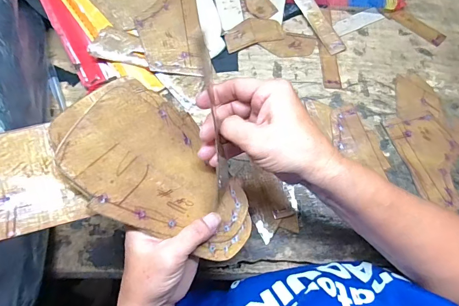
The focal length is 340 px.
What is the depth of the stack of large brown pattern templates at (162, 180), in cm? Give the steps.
Opposite edges: (81, 99), (231, 258)
Physical span ~ 19.1 cm
Span in pixels = sqrt((231 - 81)**2 + (258 - 99)**2) = 219 px
Distance = focal length * physical span / span in pixels = 340 * 19.1 / 219 = 29.7 cm
